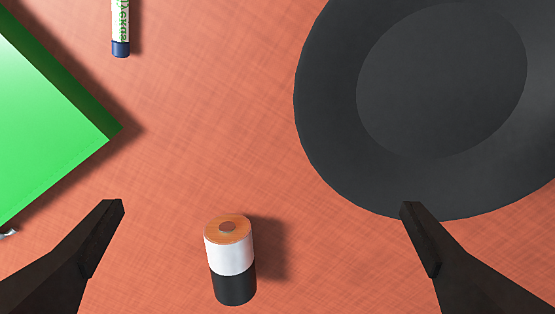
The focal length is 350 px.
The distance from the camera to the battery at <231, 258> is 0.23 m.
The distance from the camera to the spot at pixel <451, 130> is 0.20 m.
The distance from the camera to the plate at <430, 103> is 0.20 m.
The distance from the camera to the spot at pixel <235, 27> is 0.19 m.
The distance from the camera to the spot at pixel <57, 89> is 0.20 m.
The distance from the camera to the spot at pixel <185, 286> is 0.30 m.
